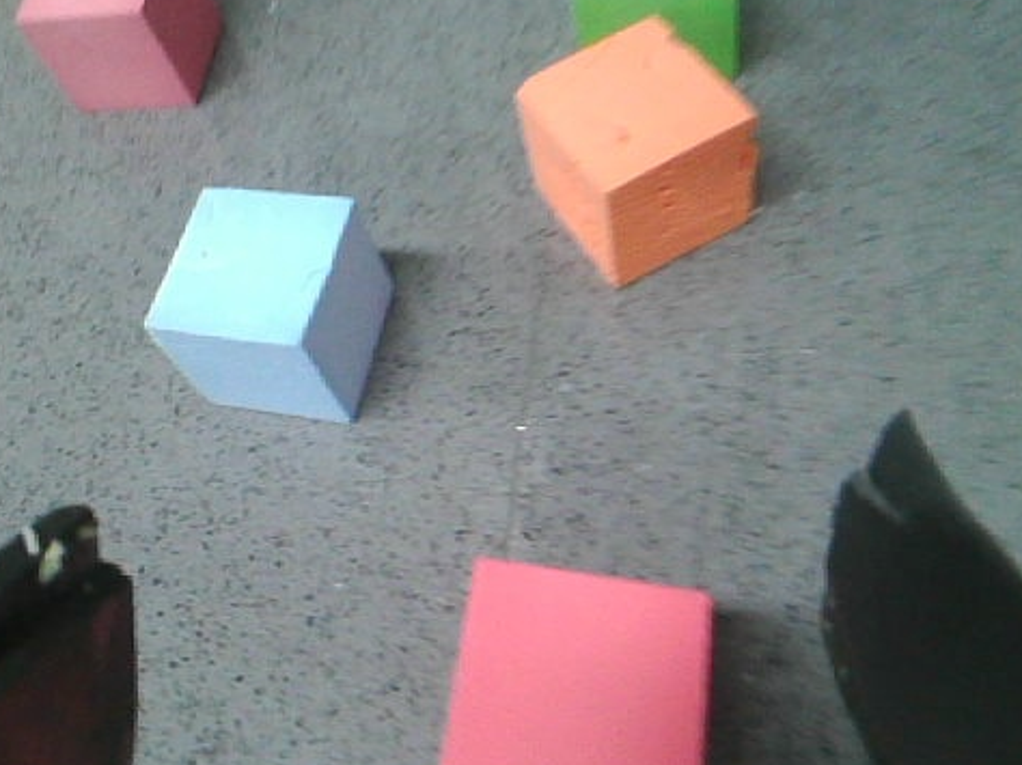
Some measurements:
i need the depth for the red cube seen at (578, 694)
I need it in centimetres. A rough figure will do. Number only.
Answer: 26
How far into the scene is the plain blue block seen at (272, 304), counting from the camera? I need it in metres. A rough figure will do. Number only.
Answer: 0.35
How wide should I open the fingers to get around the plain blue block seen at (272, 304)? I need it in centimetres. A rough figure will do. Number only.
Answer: 8
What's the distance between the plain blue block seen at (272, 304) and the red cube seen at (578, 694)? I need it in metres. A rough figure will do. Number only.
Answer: 0.16
